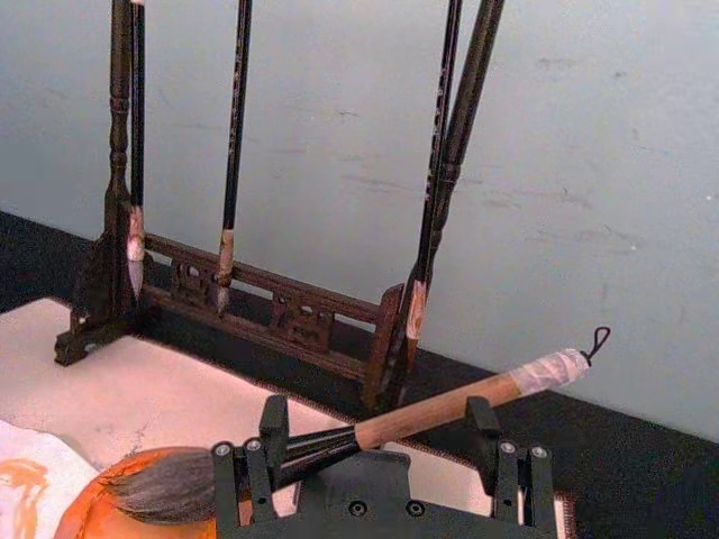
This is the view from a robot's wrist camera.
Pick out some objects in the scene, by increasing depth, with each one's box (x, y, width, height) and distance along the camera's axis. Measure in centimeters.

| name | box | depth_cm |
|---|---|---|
| wooden handle calligraphy brush | [107, 328, 503, 195] | 23.9 |
| wooden handle calligraphy brush | [406, 0, 56, 363] | 27.2 |
| wooden handle calligraphy brush | [217, 0, 35, 314] | 31.3 |
| dark wooden brush stand | [55, 0, 447, 411] | 32.1 |
| white felt mat | [0, 300, 491, 214] | 33.7 |
| wooden handle calligraphy brush | [127, 0, 18, 299] | 33.9 |

